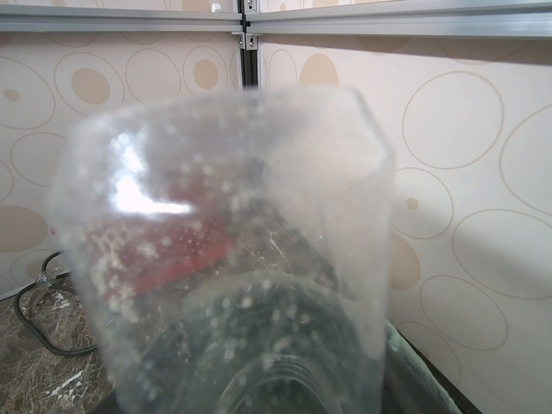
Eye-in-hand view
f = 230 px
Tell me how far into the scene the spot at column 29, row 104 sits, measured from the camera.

approximately 38.7 centimeters

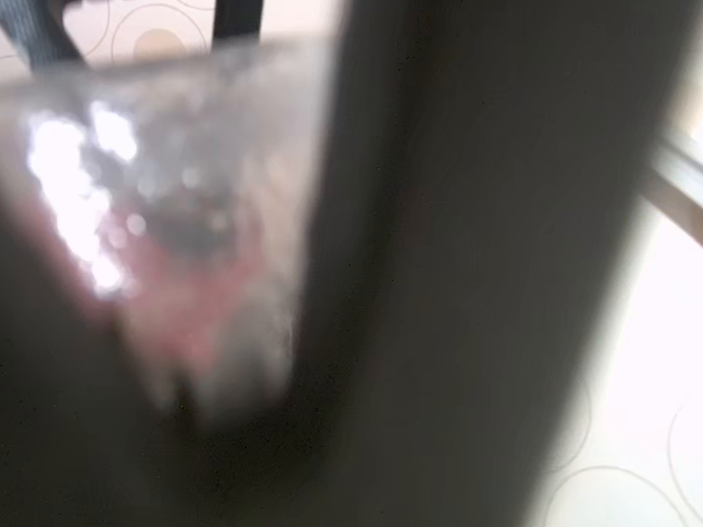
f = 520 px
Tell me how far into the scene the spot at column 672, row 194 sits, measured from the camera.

approximately 45.4 centimeters

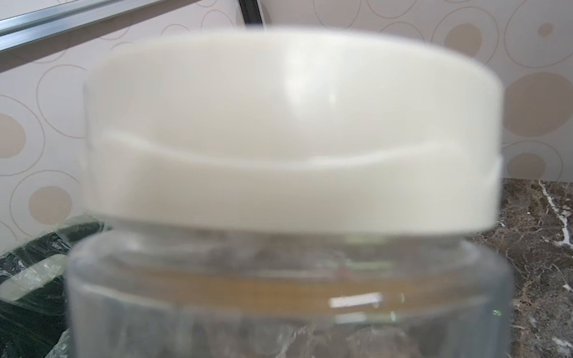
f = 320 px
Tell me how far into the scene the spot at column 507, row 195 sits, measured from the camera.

approximately 53.8 centimeters

